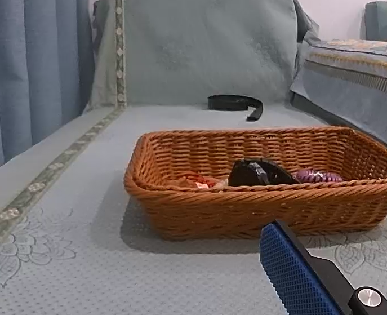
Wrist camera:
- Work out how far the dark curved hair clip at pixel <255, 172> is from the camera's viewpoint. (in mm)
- Depth: 313mm.
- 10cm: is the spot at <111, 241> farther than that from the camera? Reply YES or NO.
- YES
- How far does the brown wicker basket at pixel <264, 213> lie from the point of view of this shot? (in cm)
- I'd estimate 29.4cm.
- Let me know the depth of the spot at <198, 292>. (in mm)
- The depth is 244mm.
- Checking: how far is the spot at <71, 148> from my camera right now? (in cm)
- Its depth is about 61.8cm.
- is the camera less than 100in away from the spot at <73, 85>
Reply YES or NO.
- YES
